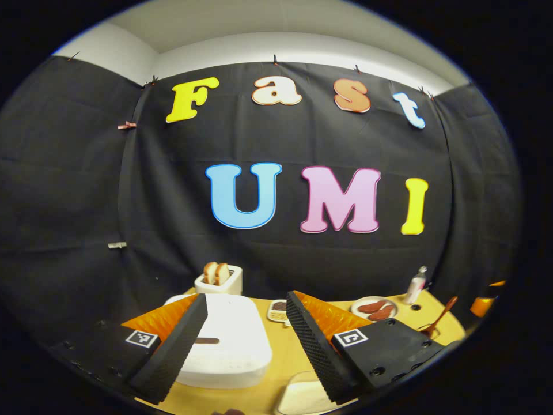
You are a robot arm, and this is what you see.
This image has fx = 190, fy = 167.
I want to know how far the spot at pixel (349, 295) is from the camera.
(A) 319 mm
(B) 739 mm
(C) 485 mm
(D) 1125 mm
B
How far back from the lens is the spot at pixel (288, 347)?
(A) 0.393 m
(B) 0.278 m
A
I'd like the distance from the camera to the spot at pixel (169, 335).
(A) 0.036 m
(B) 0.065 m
B
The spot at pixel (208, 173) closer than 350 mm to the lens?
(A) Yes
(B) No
B
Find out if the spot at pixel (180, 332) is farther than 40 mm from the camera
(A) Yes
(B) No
A
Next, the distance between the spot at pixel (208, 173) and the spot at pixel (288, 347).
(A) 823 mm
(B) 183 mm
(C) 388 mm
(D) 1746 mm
A
